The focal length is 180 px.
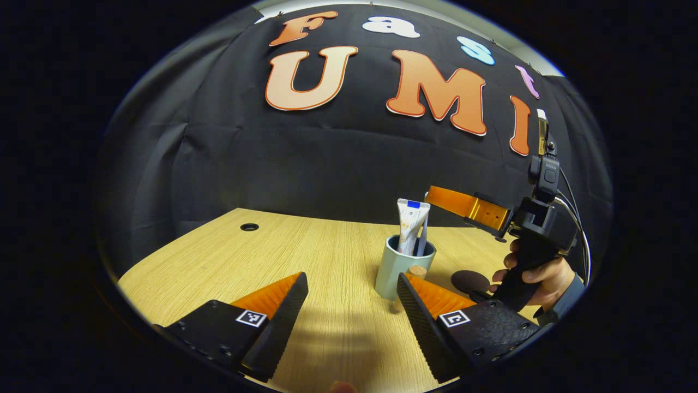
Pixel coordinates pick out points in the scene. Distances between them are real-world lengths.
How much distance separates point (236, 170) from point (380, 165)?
0.532 meters

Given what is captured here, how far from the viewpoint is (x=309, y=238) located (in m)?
0.453

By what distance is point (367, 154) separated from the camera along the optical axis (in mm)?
521

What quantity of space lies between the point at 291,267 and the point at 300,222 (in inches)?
10.01

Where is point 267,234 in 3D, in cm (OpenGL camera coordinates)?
(-22.5, -10.5, -43.4)

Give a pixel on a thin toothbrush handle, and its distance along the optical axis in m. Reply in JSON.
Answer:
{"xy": [422, 240], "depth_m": 0.236}

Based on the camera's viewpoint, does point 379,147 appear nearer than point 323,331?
No

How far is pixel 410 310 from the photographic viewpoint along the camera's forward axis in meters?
0.097

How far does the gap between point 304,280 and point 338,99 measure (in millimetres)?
544

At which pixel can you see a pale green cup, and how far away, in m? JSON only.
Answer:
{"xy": [395, 270], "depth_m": 0.235}

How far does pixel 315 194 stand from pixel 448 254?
1.529 feet

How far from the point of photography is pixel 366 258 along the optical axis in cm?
38.0

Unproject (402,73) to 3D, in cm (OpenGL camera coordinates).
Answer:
(17.2, 47.1, -40.4)

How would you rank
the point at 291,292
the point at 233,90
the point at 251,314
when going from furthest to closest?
the point at 233,90 → the point at 291,292 → the point at 251,314

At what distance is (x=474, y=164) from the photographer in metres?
0.497

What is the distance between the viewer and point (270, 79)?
42.9 centimetres

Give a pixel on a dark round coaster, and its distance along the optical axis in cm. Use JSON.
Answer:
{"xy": [469, 280], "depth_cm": 27.5}

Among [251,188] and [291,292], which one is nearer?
[291,292]

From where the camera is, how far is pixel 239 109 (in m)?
0.472

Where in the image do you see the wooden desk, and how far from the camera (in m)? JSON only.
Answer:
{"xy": [230, 261], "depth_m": 0.285}

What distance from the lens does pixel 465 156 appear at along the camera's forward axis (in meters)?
0.493
